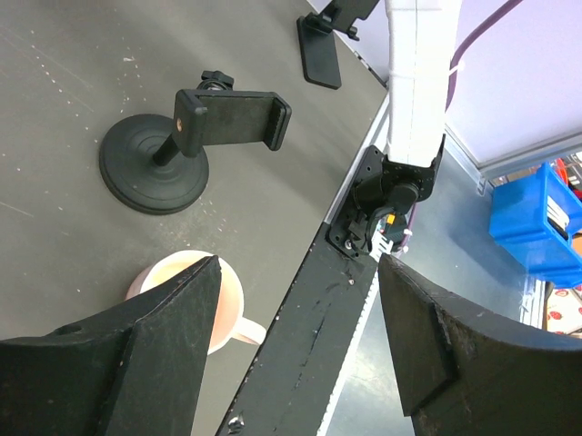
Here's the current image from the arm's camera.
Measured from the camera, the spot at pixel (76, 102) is 35.7 cm away.
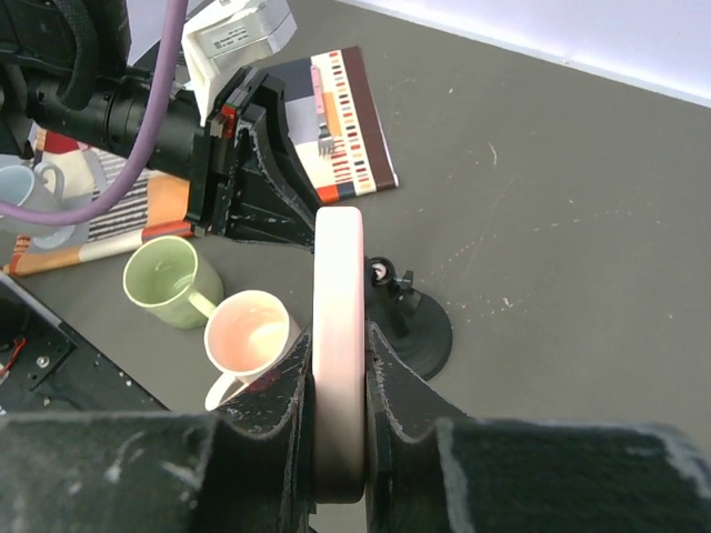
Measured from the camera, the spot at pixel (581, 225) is 52.9 cm away.
